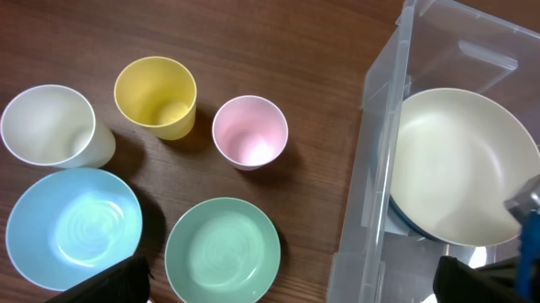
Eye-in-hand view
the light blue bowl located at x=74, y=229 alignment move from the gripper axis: 24.3 cm left; 13.5 cm down
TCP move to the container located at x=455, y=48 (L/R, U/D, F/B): 20.5 cm right; 4.0 cm up; 33.5 cm forward
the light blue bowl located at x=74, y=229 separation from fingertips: 33.6 cm
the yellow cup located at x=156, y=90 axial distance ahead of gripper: 27.6 cm
